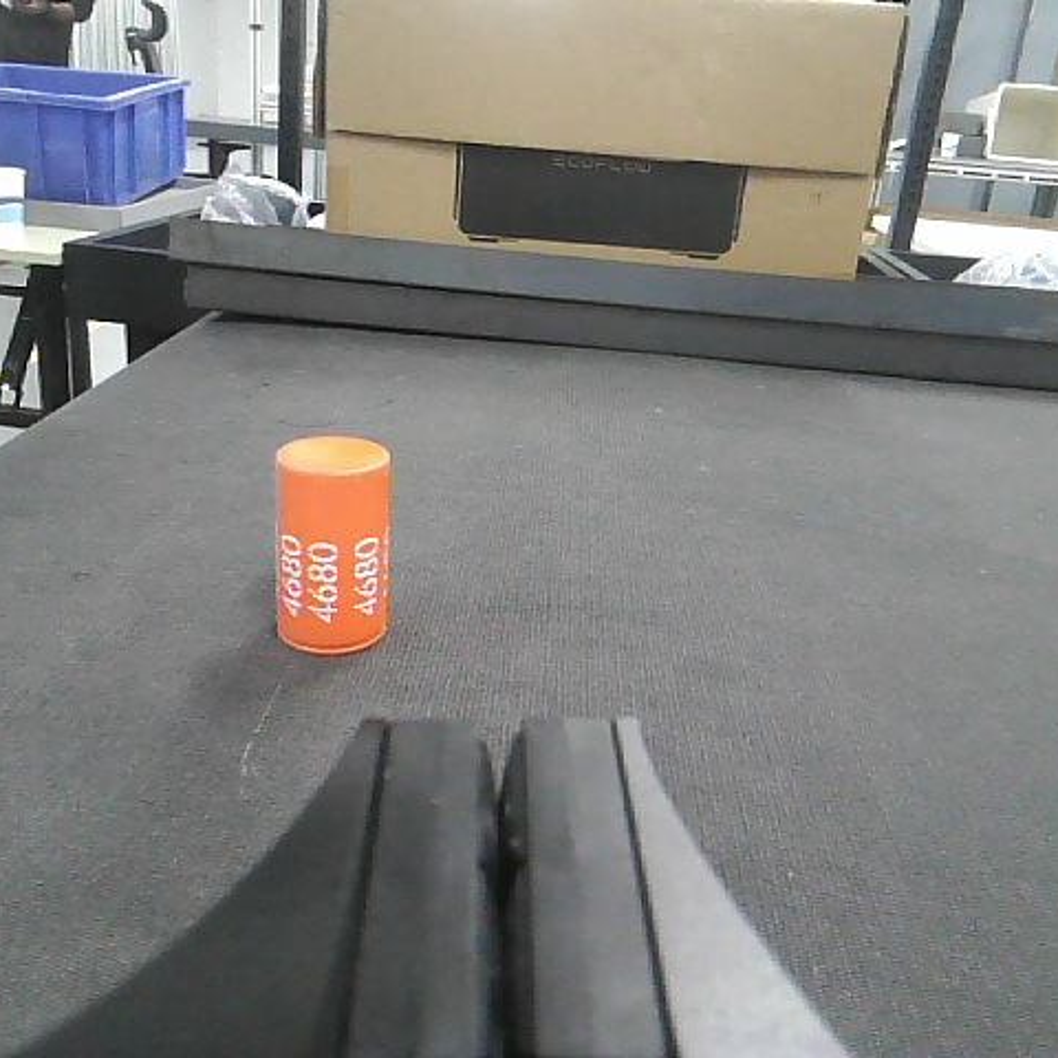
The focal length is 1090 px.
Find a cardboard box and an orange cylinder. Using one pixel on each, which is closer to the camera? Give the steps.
Cardboard box: pixel (616, 133), depth ≈ 89.3 cm
Orange cylinder: pixel (336, 547), depth ≈ 42.6 cm
Compare the depths: 42.6 < 89.3
Closer: orange cylinder
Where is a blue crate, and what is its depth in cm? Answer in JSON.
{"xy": [42, 128], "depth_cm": 145.7}
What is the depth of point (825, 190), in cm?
91.2
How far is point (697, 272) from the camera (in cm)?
90.7
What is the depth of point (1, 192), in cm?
140.6
